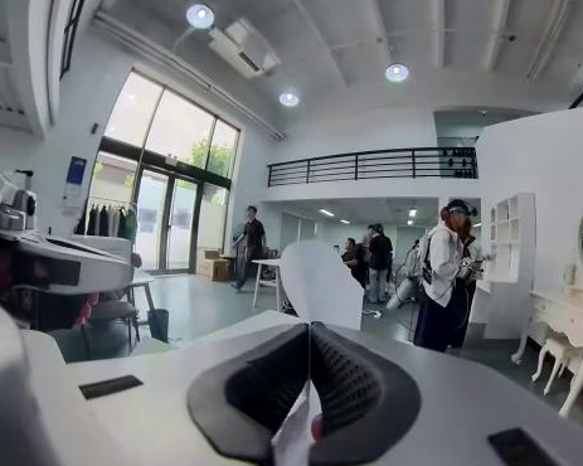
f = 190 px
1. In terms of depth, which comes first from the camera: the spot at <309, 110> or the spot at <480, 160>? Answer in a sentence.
Between the spot at <480, 160> and the spot at <309, 110>, the nearer to the camera turns out to be the spot at <480, 160>.
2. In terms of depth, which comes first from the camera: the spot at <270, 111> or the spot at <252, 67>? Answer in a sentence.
Between the spot at <252, 67> and the spot at <270, 111>, the nearer to the camera turns out to be the spot at <252, 67>.
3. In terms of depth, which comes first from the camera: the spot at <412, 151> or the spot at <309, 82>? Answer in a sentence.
Between the spot at <309, 82> and the spot at <412, 151>, the nearer to the camera turns out to be the spot at <412, 151>.
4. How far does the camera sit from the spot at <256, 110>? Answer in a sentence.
In this image, the depth of the spot at <256, 110> is roughly 6.31 meters.
